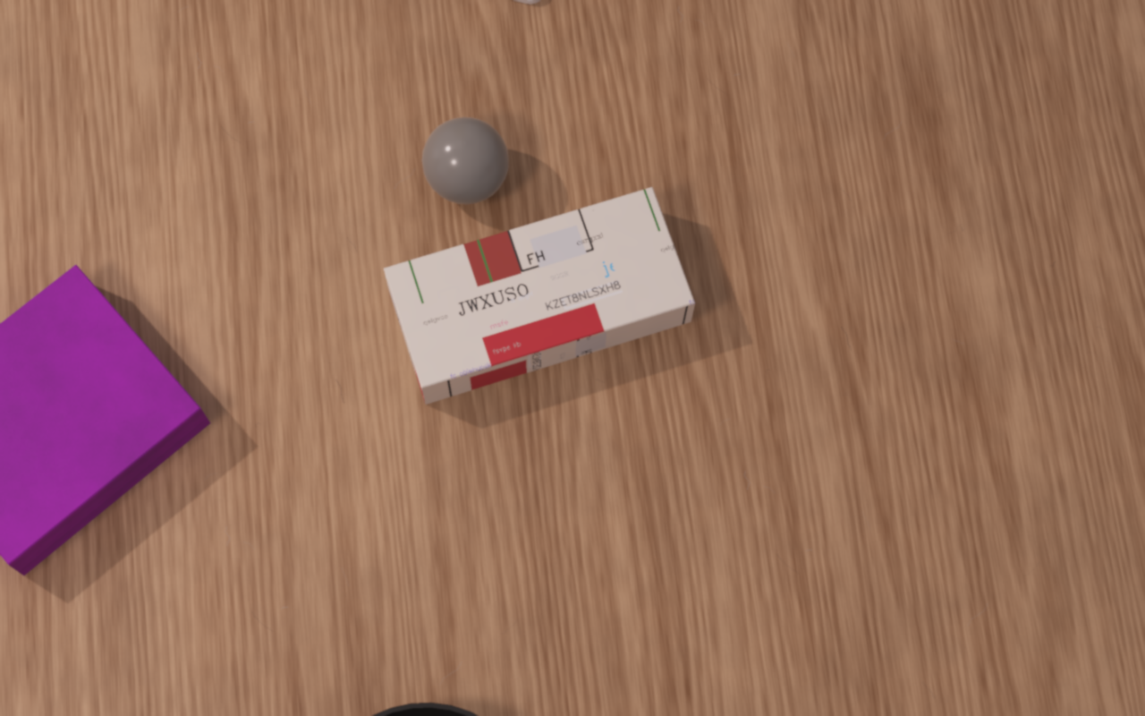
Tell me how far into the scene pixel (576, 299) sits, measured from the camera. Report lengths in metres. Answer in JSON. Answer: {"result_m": 1.20}
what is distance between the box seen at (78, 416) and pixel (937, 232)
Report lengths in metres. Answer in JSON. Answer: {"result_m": 0.57}
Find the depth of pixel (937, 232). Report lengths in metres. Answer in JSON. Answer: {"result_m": 1.26}
